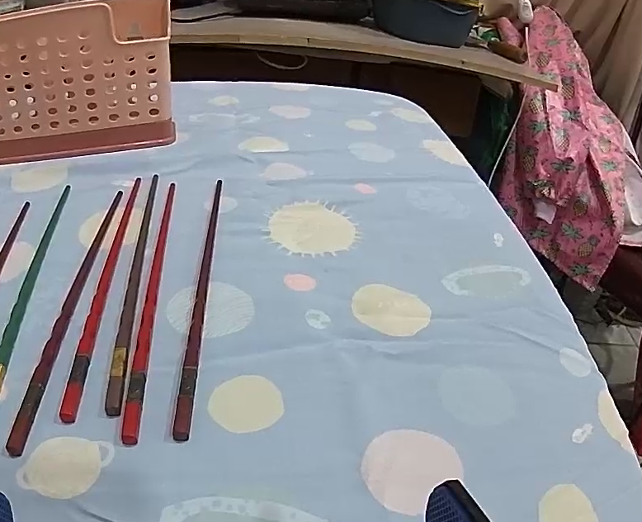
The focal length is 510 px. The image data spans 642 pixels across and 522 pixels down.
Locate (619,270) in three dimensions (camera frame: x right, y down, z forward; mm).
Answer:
(663, -9, 995)

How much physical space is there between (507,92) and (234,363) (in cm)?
99.3

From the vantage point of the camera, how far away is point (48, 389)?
22.1cm

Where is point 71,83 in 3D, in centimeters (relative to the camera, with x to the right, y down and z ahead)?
(-21.5, -17.0, 40.6)

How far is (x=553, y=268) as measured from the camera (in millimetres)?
1329

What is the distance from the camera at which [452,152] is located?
1.737 ft

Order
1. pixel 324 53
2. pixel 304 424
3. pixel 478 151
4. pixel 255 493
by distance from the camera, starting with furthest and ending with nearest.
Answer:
pixel 478 151
pixel 324 53
pixel 304 424
pixel 255 493

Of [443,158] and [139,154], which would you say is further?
[443,158]

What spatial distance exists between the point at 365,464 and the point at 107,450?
11.5 centimetres

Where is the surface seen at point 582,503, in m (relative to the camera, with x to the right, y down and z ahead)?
(0.134, 0.108, 0.206)

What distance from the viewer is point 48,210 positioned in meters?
0.35

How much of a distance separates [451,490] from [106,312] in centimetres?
22.7

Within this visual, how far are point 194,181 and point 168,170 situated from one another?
3.0 cm

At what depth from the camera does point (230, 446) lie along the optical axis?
0.694 ft

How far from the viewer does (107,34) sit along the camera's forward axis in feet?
1.28

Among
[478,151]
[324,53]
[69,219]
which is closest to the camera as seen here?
[69,219]

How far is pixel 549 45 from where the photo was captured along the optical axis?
106.7 centimetres

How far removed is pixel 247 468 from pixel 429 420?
9.2 centimetres

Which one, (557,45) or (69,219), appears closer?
(69,219)

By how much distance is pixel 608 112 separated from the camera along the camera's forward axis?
105.1 cm

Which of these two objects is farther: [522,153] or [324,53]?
[522,153]

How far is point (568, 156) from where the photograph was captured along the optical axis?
0.98 meters

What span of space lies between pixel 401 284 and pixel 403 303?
0.72 inches
